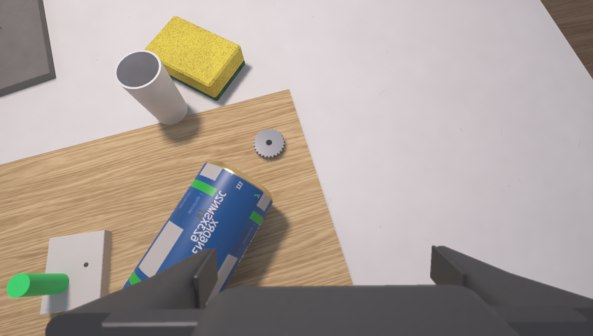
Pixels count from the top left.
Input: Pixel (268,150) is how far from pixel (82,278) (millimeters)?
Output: 195
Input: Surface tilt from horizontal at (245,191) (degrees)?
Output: 30
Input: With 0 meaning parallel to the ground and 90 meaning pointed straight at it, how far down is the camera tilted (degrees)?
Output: 71
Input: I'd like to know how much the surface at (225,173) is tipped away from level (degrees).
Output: 4
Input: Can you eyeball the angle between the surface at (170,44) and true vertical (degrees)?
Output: 90
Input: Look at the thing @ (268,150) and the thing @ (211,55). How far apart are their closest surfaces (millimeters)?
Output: 64
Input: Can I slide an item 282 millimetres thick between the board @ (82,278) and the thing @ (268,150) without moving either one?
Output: nope
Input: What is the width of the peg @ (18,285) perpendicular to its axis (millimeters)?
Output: 17
